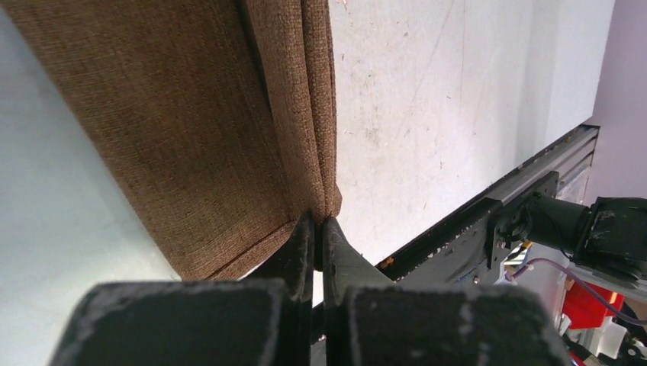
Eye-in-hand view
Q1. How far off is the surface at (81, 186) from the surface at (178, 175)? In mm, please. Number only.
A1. 36

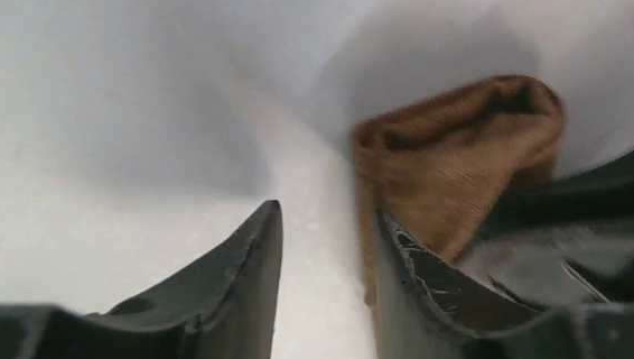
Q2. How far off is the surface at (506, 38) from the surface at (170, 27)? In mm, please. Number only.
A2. 116

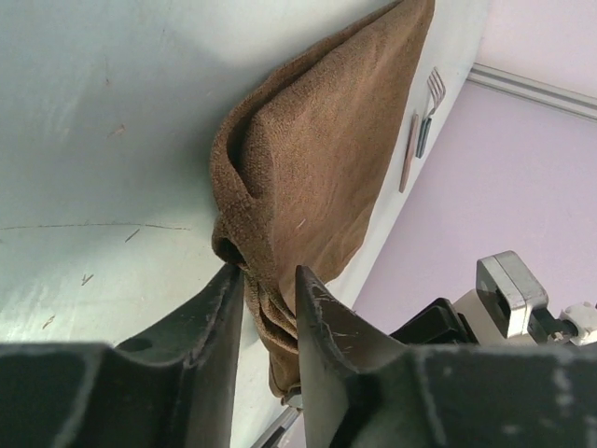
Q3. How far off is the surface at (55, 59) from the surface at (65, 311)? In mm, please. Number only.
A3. 72

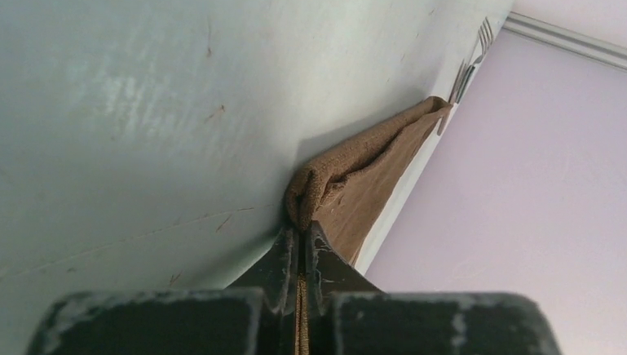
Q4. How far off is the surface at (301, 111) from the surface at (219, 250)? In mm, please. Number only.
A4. 49

